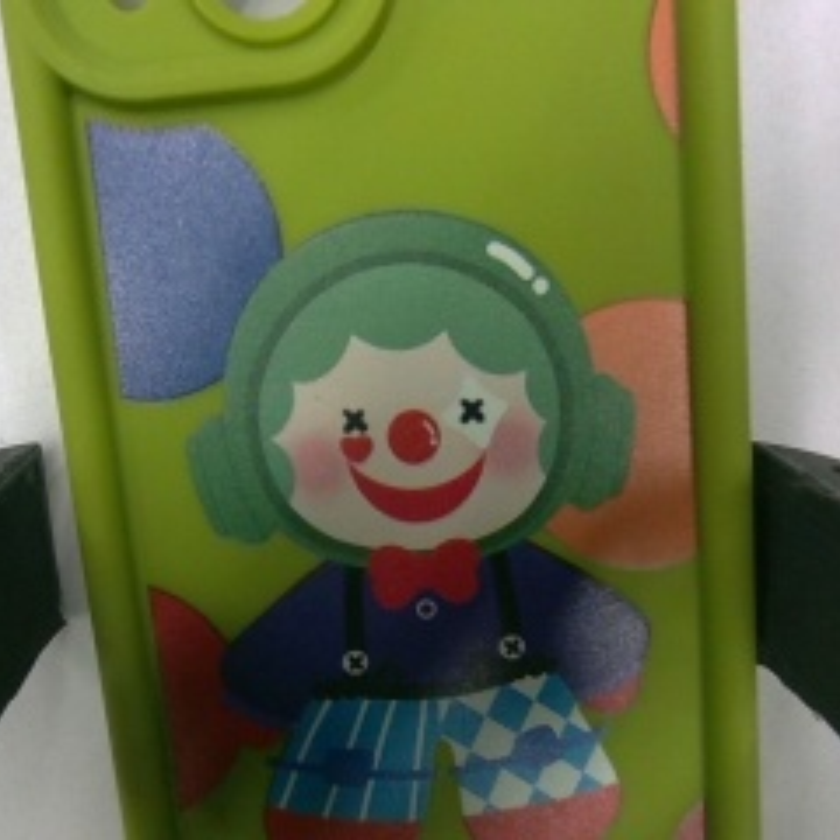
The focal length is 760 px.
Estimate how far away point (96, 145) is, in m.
0.07
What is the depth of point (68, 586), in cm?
8.9
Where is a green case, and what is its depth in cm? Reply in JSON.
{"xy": [386, 201], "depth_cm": 7.4}
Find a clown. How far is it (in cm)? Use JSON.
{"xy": [425, 421], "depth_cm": 7.6}
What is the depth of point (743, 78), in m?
0.09
